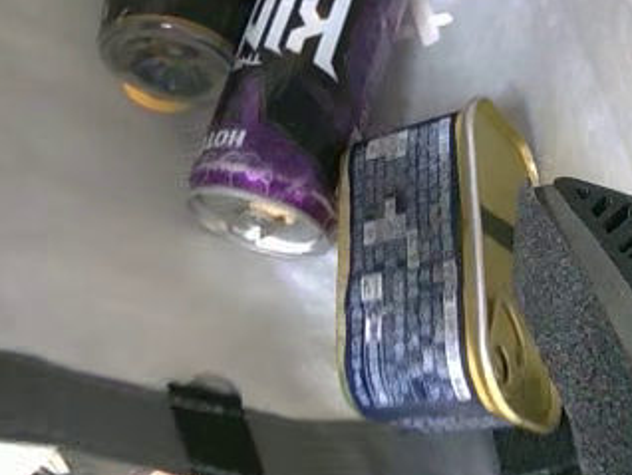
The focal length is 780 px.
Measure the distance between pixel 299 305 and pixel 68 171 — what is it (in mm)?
98

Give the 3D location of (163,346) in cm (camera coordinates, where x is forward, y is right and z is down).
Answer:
(24.7, -4.7, 3.4)

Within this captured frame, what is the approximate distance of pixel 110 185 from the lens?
0.293 m

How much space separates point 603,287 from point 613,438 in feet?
0.052

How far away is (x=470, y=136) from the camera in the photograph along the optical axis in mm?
239

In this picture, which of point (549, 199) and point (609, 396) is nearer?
point (609, 396)

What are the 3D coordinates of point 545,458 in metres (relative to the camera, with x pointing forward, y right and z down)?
(0.248, 0.070, 0.067)

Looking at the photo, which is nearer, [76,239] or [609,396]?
[609,396]

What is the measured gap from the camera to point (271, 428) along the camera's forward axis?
24.5 cm

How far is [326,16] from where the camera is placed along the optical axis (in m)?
0.276

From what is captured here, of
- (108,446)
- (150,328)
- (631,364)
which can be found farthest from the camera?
(150,328)

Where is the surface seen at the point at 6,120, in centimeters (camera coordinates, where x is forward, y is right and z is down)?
(28.2, -11.4, -4.3)

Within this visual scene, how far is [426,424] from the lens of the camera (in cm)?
23.7

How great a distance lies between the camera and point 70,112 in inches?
12.00

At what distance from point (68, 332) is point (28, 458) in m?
0.093

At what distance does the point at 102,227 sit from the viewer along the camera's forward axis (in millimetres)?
276

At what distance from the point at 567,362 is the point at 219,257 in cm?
20.6

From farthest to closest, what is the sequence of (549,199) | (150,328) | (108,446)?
(150,328)
(108,446)
(549,199)

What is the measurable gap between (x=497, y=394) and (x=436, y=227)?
0.163ft

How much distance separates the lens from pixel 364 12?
283mm

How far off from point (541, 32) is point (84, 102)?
0.185 meters

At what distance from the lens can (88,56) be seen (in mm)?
325
